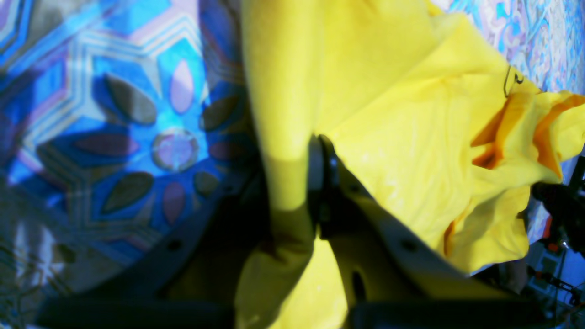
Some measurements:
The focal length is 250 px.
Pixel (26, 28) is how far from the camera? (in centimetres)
6.9 centimeters.
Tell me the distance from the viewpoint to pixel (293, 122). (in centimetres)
9.1 centimeters.
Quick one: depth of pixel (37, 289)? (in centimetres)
8.7 centimeters.
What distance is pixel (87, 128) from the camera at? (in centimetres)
8.2 centimeters.
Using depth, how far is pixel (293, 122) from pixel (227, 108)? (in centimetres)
3.3 centimeters.
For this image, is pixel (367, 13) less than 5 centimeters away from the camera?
No.
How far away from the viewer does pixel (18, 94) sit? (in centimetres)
7.2 centimeters.
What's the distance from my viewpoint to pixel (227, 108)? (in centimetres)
10.6 centimeters.
